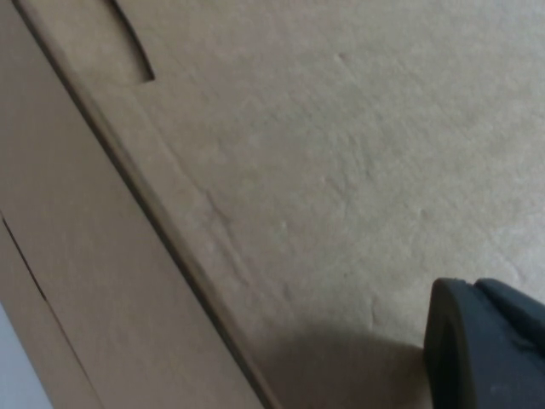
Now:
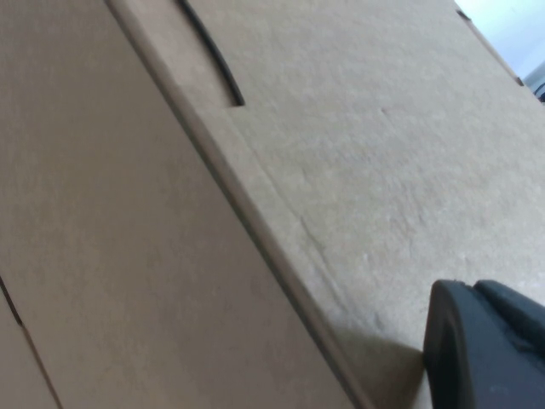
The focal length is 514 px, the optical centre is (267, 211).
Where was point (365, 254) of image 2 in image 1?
[284, 222]
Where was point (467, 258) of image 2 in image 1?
[425, 210]
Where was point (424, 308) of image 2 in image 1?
[350, 272]
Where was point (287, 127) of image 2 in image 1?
[206, 95]
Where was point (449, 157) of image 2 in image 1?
[424, 96]
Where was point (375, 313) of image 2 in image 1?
[284, 284]
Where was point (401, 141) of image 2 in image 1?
[359, 87]
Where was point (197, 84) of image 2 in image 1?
[97, 66]
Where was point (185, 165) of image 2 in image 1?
[90, 152]
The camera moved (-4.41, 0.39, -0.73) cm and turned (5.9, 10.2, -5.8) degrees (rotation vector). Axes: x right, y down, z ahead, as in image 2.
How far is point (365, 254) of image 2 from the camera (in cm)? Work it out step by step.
In image 1: (284, 222)
Lens distortion: small
Corrected for the turn = (284, 222) rotated by (-5.9, -10.2, 5.8) degrees = (188, 273)
Parallax in x = 188 - 365 = -177 px
Pixels from centre = 188 - 267 = -79 px
Depth = (focal length × move right - pixels from centre × move ahead) / parallax = (514 × (-4.41) - (-79) × (-0.73)) / (-177) = (-2266.74 - 57.67) / (-177) = -2324.41 / (-177) = 13.1 cm
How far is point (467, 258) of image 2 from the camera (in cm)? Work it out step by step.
In image 1: (425, 210)
Lens distortion: small
Corrected for the turn = (425, 210) rotated by (-5.9, -10.2, 5.8) degrees = (327, 273)
Parallax in x = 327 - 467 = -140 px
Pixels from centre = 327 - 267 = 60 px
Depth = (focal length × move right - pixels from centre × move ahead) / parallax = (514 × (-4.41) - 60 × (-0.73)) / (-140) = (-2266.74 - (-43.8)) / (-140) = -2222.94 / (-140) = 15.9 cm
